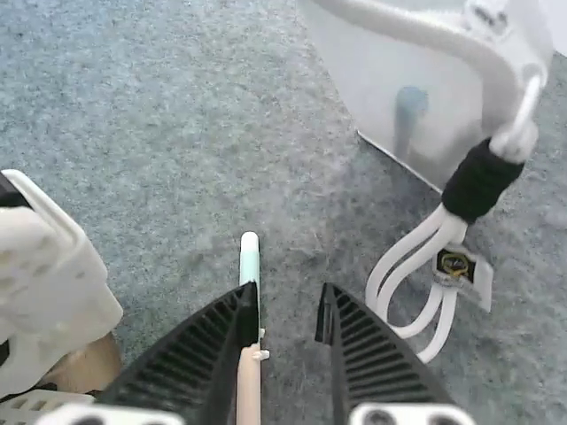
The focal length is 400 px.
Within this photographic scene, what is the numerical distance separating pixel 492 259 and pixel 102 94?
331 mm

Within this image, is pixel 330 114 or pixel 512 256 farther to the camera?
pixel 330 114

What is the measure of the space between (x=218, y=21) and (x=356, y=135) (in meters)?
0.206

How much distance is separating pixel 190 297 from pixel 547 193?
27.1 centimetres

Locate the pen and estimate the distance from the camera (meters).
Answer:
(249, 260), 0.251 meters

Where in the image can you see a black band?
(478, 181)

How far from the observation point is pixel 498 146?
137 mm

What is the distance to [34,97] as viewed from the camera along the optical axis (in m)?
0.331

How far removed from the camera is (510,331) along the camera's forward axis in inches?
9.41

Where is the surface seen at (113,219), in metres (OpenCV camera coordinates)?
(-0.121, 0.004, 0.271)

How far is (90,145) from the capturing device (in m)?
0.307

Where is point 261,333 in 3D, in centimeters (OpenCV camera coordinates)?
(-1.7, 6.7, 22.2)

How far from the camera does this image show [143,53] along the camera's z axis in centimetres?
37.8

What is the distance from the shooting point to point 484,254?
0.267 meters

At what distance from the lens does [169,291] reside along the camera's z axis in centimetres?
24.5

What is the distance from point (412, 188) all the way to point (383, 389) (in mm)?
242

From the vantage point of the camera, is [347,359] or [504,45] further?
[504,45]

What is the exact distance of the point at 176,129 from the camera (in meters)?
0.325

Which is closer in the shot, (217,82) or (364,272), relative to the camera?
(364,272)
